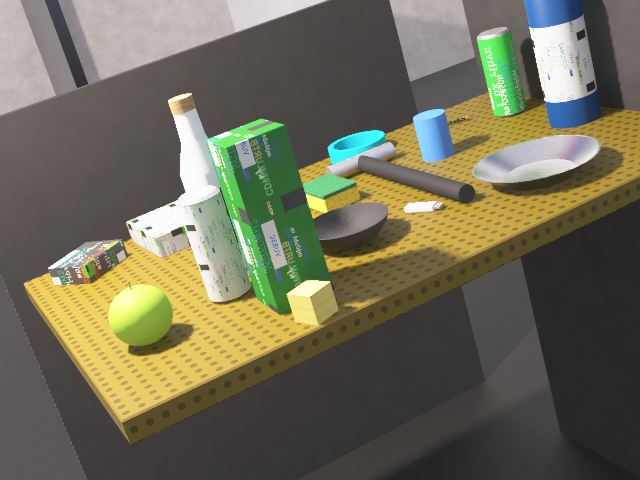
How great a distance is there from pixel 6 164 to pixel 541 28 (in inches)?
36.59

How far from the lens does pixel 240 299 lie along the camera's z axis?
1.209 m

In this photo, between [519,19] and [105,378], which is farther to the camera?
[519,19]

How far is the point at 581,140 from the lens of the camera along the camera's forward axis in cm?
133.6

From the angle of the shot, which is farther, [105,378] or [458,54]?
[458,54]

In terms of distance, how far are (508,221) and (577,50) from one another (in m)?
0.362

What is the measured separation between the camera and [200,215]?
116.7 cm

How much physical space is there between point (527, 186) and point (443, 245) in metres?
0.155

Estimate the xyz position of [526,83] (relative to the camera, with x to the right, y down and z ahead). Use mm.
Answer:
(339, -257, 1669)

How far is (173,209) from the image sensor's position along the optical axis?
152.6 cm

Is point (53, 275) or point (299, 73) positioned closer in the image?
point (53, 275)

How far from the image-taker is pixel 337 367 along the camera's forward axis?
2125 millimetres

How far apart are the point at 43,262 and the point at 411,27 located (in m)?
3.745

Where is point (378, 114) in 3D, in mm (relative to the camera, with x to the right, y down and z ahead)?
(118, -253, 2047)

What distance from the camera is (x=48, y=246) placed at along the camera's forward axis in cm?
181.5

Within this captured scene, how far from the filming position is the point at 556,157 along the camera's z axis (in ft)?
4.427

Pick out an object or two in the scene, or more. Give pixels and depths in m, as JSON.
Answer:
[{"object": "can", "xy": [502, 72], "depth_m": 1.576}, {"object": "sponge", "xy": [330, 192], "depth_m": 1.404}]

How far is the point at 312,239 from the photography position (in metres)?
1.130
